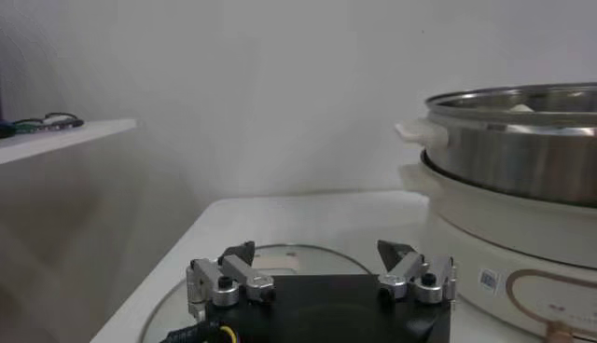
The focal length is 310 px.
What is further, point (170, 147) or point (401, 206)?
point (170, 147)

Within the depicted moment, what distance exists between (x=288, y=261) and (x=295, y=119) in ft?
1.073

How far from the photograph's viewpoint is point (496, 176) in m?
0.274

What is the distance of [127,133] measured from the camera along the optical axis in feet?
2.291

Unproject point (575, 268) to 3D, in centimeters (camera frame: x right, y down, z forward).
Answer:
(23.0, 7.9, 25.5)

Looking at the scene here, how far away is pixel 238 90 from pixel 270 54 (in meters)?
0.101

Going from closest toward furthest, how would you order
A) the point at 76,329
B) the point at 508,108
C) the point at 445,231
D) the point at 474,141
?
the point at 474,141, the point at 445,231, the point at 508,108, the point at 76,329

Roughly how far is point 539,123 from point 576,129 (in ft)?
0.073

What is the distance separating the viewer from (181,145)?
2.298ft

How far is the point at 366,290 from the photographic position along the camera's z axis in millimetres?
159

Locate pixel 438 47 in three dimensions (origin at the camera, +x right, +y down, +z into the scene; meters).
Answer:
(0.271, -0.251, 0.601)

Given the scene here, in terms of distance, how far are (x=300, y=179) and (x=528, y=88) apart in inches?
17.67

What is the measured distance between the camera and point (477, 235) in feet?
1.018

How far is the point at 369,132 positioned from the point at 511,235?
415mm

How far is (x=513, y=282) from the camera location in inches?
11.30

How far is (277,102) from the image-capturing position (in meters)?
0.657

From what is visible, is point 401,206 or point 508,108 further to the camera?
point 401,206

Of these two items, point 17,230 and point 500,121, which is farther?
point 17,230

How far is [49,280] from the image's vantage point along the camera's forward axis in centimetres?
84.7

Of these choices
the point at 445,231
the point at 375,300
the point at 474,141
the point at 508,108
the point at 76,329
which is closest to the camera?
the point at 375,300

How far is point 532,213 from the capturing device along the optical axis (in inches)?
10.24

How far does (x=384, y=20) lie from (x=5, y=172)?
94.7 cm

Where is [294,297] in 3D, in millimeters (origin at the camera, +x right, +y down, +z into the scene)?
(-4, 63, 156)
